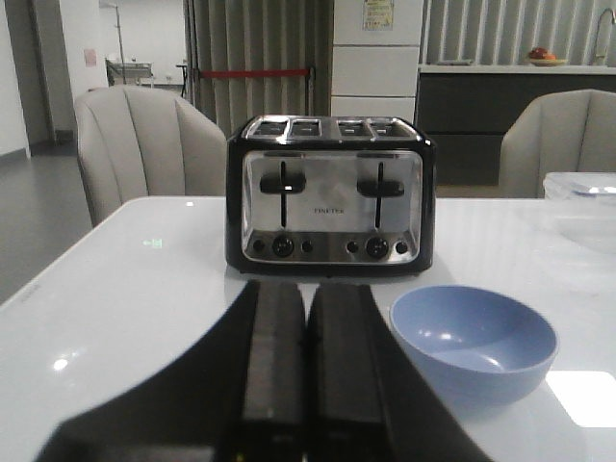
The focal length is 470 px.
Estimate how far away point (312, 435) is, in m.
0.07
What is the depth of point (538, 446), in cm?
34.9
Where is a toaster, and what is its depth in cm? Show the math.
Pixel: (330, 194)
Endpoints: (226, 194), (434, 197)
Size in the image = √((434 - 226)² + (197 - 194)²) = 208 px
Physical size ≈ 24.9 cm
Distance = focal length · physical size / size in the image = 470 · 24.9 / 208 = 56.3 cm
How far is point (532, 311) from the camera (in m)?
0.42
